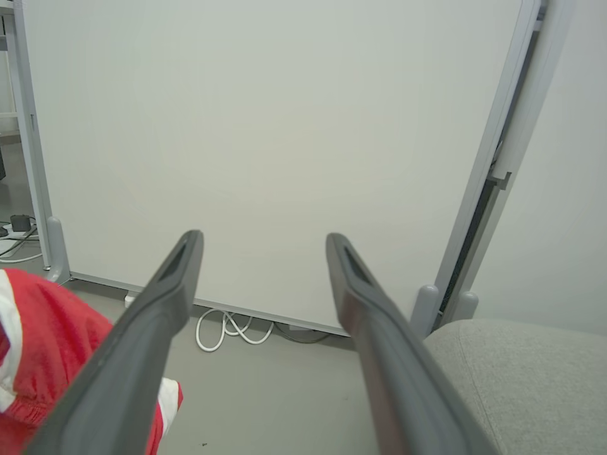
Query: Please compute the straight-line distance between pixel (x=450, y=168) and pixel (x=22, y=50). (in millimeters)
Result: Looks like 947 mm.
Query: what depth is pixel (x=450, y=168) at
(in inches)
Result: Pixel (x=450, y=168) sits about 24.2 in away.
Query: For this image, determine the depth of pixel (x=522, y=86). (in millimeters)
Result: It's 559 mm away.
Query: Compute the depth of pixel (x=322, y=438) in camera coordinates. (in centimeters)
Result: That's 59.7 cm.
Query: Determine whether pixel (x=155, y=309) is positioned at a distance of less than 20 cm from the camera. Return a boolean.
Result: True
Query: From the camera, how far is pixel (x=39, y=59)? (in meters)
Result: Looks like 0.604 m.
